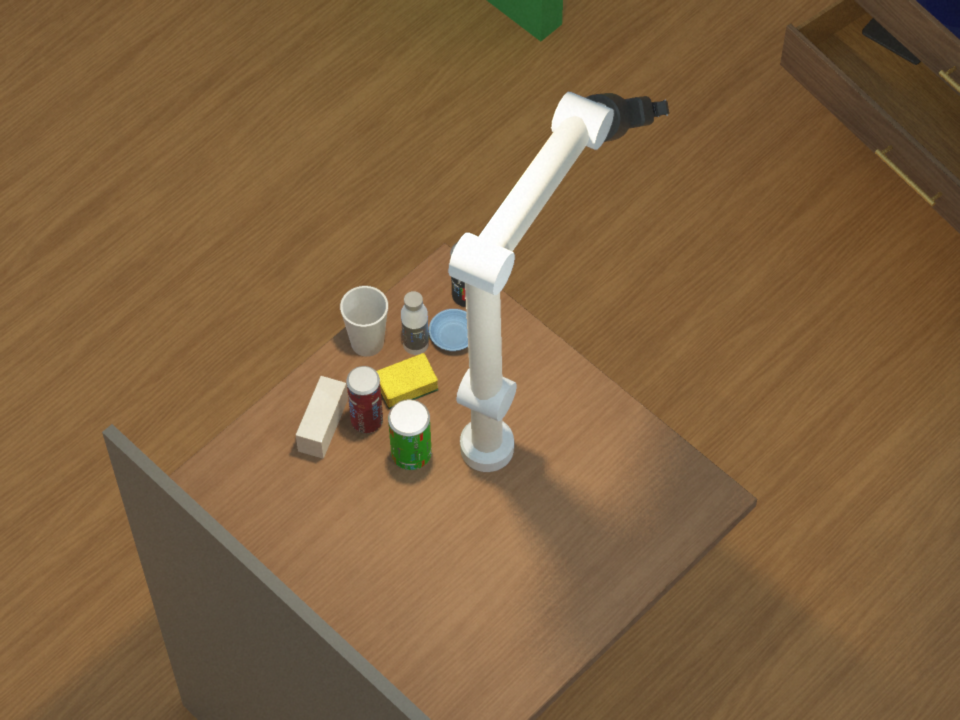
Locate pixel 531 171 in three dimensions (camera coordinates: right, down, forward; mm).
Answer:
(75, -275, 3444)

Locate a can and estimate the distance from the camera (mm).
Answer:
[410, 434], 3715 mm

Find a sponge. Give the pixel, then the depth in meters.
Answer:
(407, 380), 3.862 meters

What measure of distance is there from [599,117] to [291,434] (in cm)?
76.2

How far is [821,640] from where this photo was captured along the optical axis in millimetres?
4557

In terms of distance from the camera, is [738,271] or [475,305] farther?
[738,271]

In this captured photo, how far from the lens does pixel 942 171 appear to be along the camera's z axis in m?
4.607

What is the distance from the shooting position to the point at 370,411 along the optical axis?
379.0 cm

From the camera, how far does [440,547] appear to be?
3.746 m

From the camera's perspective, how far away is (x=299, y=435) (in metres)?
3.789

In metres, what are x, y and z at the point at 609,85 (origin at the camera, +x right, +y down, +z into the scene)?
(0.288, -0.610, 5.247)

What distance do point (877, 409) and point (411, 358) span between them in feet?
4.325

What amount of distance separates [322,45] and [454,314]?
153.0 cm

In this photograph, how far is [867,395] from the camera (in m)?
4.835

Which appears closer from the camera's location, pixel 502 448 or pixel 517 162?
pixel 502 448

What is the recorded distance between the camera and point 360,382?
3.747 m

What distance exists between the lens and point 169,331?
4926 mm

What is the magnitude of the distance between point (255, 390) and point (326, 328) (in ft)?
0.672
